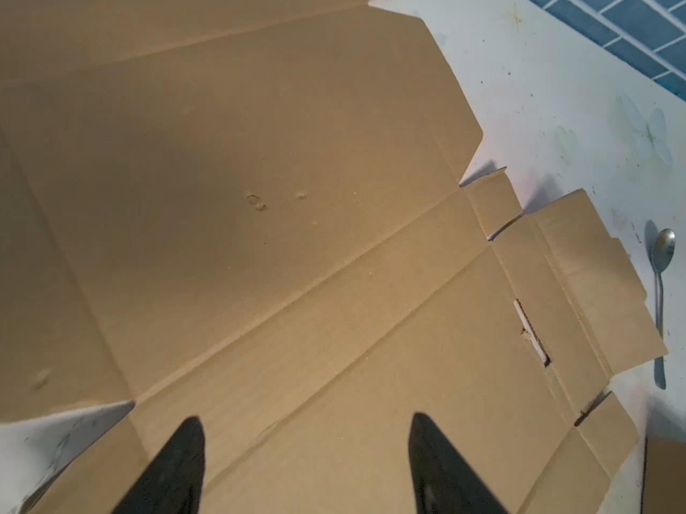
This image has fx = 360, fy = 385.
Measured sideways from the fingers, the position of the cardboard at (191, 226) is 0.062 m left.
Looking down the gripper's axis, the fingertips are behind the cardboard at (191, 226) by 0.123 m.
